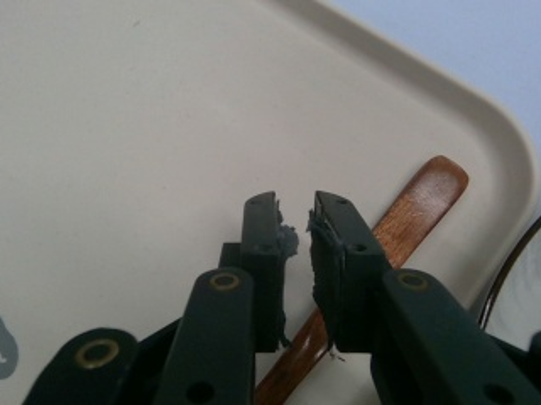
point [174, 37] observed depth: 6.4 in
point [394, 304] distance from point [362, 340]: 0.6 in
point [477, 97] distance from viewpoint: 5.3 in
